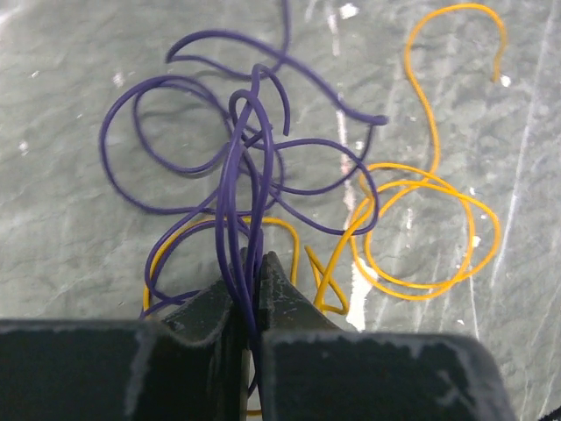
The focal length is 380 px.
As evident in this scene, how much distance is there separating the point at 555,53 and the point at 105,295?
0.288 meters

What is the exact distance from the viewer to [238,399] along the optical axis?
0.256ft

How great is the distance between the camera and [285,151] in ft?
0.530

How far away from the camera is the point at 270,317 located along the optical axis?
0.083 m

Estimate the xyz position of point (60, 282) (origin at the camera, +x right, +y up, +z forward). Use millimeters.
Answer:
(-75, -25, 128)

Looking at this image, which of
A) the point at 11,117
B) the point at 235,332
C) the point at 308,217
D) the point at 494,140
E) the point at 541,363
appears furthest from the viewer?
the point at 541,363

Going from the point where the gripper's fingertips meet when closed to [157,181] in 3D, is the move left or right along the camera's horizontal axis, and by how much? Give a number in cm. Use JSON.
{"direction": "left", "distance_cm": 3.7}

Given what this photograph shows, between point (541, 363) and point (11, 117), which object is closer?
point (11, 117)

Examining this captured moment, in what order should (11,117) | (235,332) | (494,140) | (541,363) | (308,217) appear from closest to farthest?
(235,332), (11,117), (308,217), (494,140), (541,363)

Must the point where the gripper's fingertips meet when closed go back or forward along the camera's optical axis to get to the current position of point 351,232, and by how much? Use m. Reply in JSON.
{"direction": "forward", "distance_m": 0.030}

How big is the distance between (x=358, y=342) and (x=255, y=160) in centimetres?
12.8

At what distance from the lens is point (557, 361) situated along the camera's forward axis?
0.857 ft

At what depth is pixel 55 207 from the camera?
0.126 m

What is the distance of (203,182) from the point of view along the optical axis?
0.147 meters

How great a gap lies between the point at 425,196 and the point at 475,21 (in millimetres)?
101

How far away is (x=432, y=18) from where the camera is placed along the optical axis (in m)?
0.193

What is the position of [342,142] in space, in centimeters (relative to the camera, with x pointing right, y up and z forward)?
(2.8, 3.1, 17.4)

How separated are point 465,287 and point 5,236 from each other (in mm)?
219

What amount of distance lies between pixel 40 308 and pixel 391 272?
0.498 feet

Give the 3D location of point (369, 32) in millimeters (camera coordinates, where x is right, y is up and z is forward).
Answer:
(41, 83, 177)

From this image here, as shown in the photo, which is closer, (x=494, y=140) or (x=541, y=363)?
(x=494, y=140)

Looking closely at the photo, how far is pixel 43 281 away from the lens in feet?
0.411

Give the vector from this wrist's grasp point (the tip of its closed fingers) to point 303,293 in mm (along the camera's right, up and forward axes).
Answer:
(19, -19, 21)

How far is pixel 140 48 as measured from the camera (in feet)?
0.441

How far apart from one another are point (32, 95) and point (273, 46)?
9.0 centimetres

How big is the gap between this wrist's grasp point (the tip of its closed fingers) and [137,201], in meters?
0.051

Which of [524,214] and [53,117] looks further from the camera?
[524,214]
